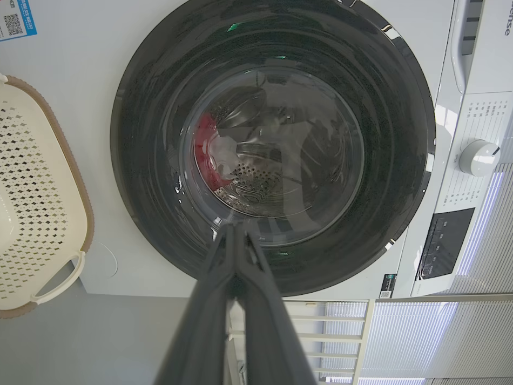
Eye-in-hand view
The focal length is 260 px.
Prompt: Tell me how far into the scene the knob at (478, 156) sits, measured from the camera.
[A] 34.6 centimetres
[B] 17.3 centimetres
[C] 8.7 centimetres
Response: [A] 34.6 centimetres

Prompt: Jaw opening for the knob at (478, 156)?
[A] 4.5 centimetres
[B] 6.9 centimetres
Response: [A] 4.5 centimetres

